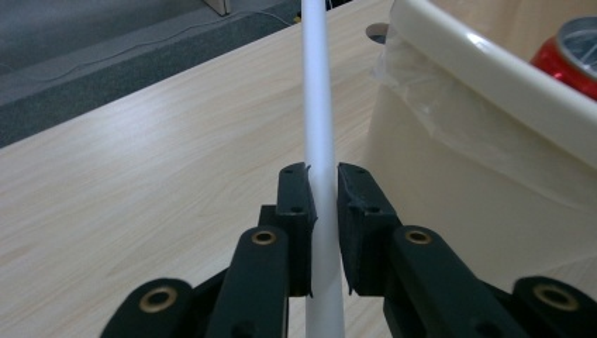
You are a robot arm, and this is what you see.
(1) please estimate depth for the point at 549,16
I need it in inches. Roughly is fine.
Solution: Approximately 9 inches.
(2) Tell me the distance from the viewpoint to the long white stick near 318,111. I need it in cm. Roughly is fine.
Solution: Approximately 12 centimetres.
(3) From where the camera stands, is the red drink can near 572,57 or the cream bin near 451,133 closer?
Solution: The red drink can.
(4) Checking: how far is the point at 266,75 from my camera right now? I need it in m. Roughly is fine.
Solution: Approximately 0.34 metres.
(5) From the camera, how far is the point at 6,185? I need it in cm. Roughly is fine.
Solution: Approximately 25 centimetres.
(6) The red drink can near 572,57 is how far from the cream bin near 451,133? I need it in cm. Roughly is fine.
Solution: Approximately 5 centimetres.
